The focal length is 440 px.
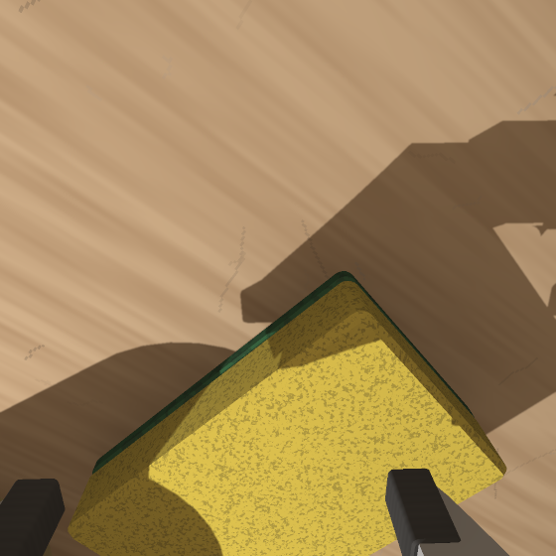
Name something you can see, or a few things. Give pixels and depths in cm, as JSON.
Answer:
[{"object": "sponge", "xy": [289, 444], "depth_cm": 11.8}]

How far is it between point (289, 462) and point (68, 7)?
12.4 cm

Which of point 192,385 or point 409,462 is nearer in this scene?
point 409,462

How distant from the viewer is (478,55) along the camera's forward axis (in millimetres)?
108

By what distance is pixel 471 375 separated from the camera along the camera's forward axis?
0.15m

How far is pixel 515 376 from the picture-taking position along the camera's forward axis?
14.6cm

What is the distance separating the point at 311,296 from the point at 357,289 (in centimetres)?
1.6

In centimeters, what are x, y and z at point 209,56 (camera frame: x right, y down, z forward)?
(-1.6, -5.3, 10.6)

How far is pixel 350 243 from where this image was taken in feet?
0.41

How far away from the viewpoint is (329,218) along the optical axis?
4.83 inches

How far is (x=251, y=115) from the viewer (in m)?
0.11

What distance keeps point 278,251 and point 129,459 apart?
77mm

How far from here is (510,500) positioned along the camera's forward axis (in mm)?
170

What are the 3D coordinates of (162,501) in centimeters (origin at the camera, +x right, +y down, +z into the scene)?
(-3.2, 6.3, 12.5)

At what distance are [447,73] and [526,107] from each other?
23mm

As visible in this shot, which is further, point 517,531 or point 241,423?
point 517,531

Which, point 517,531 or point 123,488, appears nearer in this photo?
point 123,488

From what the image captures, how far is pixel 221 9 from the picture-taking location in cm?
10.2
